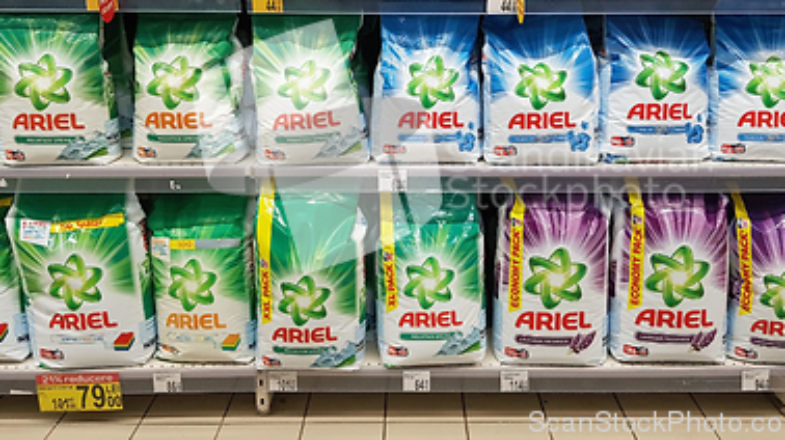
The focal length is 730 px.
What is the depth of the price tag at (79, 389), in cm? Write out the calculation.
Opposite edges: (36, 392), (121, 391)
Actual span: about 26.5 cm
Span in pixels = sqrt((121 - 36)^2 + (392 - 391)^2) = 85 px
Distance from the camera = focal length * actual span / span in pixels = 730 * 26.5 / 85 = 227.6 cm
